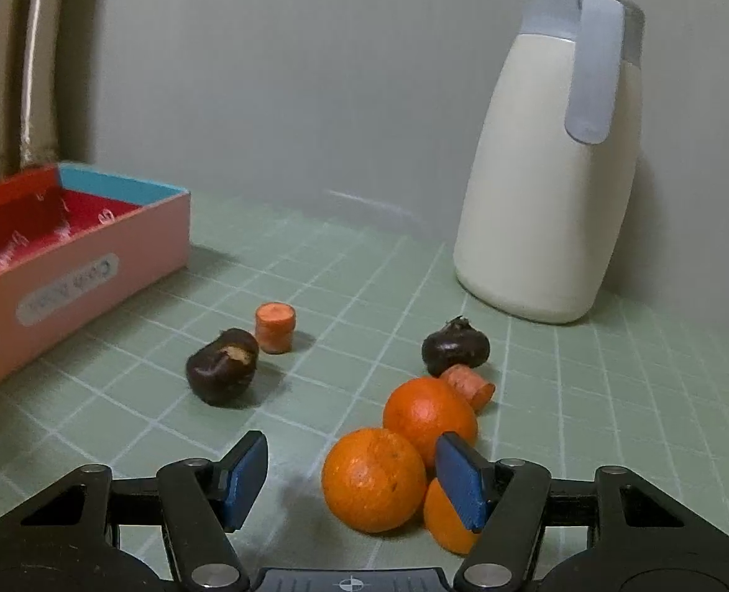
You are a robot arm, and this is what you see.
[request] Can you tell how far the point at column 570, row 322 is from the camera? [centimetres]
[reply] About 35.0 centimetres.
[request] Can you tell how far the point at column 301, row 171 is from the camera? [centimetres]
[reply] About 52.7 centimetres.
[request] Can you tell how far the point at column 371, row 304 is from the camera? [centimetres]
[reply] About 32.4 centimetres.
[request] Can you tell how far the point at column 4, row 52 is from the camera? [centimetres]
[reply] About 46.6 centimetres.
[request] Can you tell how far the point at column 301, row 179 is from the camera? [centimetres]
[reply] About 53.1 centimetres.
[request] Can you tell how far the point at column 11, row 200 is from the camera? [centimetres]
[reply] About 30.2 centimetres.
